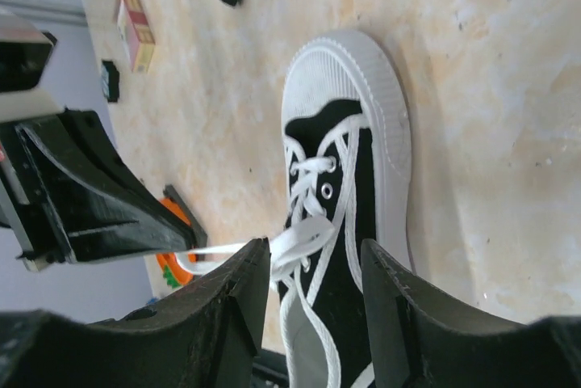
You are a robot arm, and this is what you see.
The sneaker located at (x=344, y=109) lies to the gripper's right.
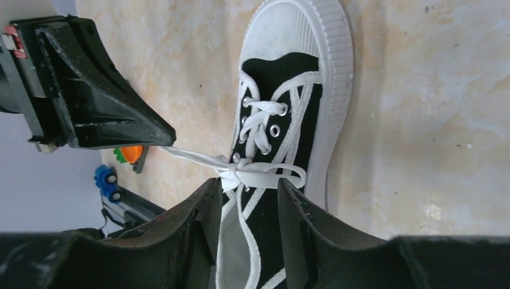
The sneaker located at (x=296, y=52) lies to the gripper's right.
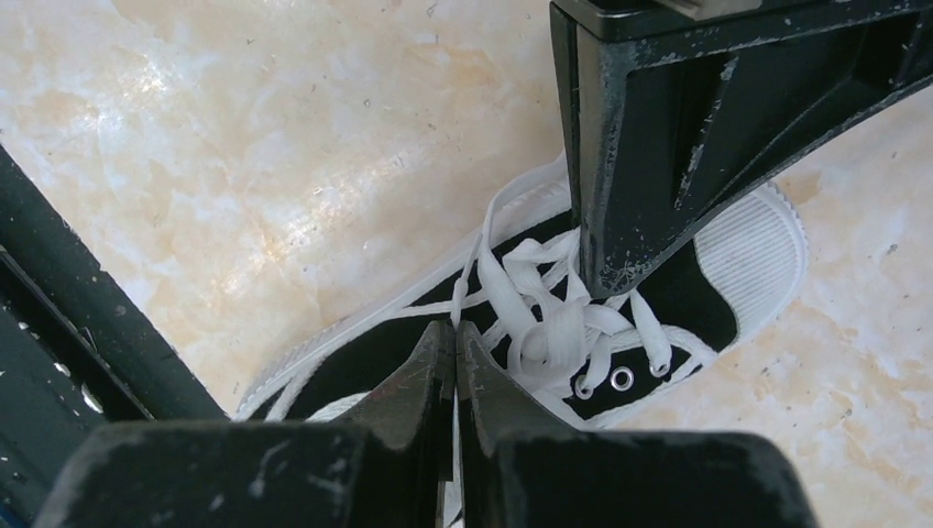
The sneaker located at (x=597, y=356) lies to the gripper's right.
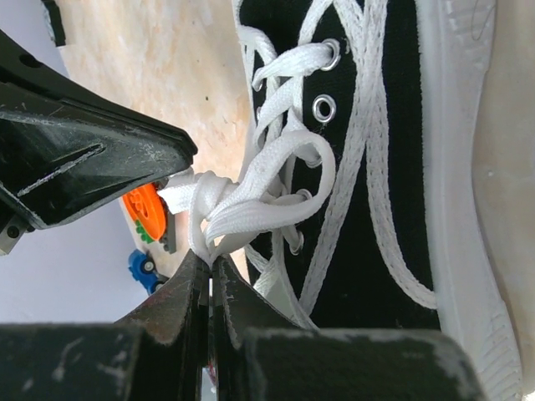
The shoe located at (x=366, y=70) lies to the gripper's right.
